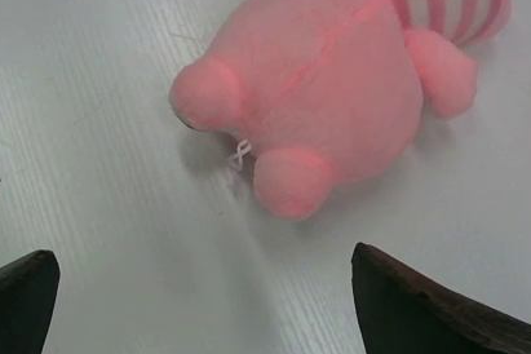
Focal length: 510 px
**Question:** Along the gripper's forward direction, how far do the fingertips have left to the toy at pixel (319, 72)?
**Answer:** About 11.3 centimetres.

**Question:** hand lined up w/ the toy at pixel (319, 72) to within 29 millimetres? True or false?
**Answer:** False.

